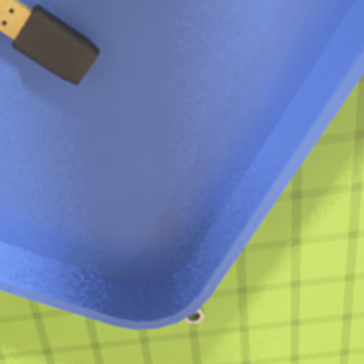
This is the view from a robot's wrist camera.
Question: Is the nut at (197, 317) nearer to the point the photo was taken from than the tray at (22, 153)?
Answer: no

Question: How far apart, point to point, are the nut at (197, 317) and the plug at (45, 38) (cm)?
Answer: 16.2

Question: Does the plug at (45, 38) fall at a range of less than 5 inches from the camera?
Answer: no

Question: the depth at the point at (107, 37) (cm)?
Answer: 24.4

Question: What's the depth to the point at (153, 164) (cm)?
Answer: 27.5

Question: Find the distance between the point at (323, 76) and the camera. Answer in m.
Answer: 0.250

